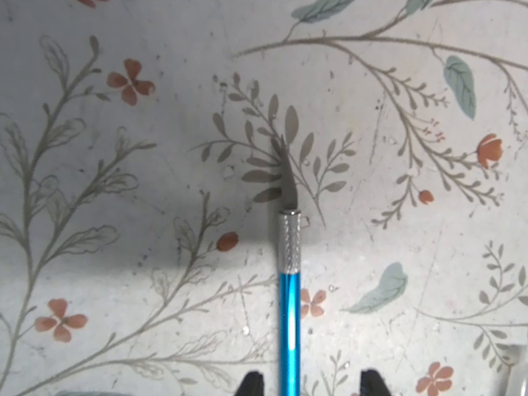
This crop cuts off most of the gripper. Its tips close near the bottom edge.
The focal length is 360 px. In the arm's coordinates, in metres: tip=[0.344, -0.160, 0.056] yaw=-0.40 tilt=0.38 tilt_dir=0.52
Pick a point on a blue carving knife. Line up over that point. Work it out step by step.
Blue carving knife: pixel (289, 251)
Going straight down, the gripper lands at: (286, 321)
Gap right in the image ≈ 0.002 m
Gap up in the image ≈ 0.024 m
Image right, in the arm's axes = (cos(yaw), sin(yaw)) = (cos(-0.40), sin(-0.40)) = (0.921, -0.389)
Image up, in the arm's axes = (-sin(yaw), cos(yaw)) = (0.389, 0.921)
Move = gap right * image right + gap up * image up = 0.002 * (0.921, -0.389) + 0.024 * (0.389, 0.921) = (0.011, 0.021) m
New position = tip + move = (0.344, -0.160) + (0.011, 0.021) = (0.355, -0.139) m
Length of the move = sqrt(0.011^2 + 0.021^2) = 0.024 m
Already lined up (within 0.02 m)? 0.024 >= 0.02, so no
